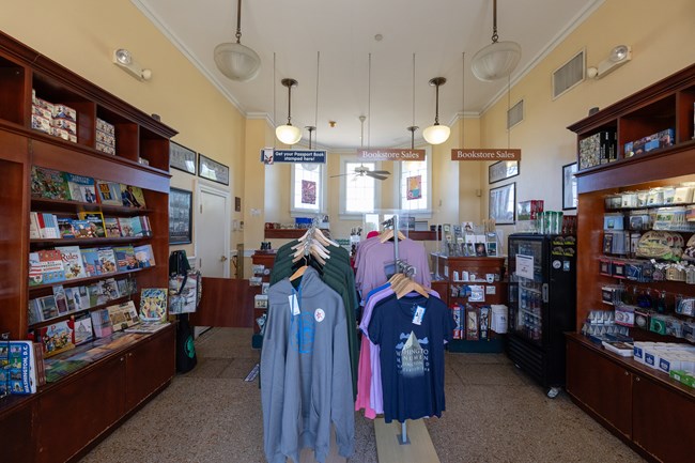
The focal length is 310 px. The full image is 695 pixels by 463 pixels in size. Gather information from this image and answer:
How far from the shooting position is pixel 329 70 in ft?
15.8

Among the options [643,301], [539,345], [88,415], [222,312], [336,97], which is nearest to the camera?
[88,415]

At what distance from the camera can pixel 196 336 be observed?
464 cm

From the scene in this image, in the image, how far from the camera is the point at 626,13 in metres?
2.94

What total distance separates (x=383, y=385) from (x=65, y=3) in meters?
3.84

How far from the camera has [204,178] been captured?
4.86 meters

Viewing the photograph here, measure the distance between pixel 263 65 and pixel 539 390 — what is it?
5455 mm

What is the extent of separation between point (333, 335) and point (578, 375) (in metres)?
2.51

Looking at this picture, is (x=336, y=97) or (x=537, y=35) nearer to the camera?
(x=537, y=35)

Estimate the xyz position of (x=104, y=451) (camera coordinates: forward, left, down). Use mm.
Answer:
(2252, 1768, 1601)

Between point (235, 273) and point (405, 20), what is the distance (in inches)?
194

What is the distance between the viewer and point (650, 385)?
2.13 m

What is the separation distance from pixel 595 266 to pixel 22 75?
463cm

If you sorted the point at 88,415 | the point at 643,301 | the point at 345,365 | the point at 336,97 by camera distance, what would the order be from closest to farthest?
the point at 345,365
the point at 88,415
the point at 643,301
the point at 336,97

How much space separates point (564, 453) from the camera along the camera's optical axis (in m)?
2.26

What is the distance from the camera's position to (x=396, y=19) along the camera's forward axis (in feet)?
12.0

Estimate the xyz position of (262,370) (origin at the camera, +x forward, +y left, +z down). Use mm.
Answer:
(1751, 481, 786)

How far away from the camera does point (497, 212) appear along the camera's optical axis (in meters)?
5.59

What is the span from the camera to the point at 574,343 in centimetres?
285

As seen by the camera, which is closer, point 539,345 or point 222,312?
point 539,345

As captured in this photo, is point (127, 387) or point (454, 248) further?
point (454, 248)

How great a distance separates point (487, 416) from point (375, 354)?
1493 mm

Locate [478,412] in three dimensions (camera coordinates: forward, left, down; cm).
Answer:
(279, -118, 162)
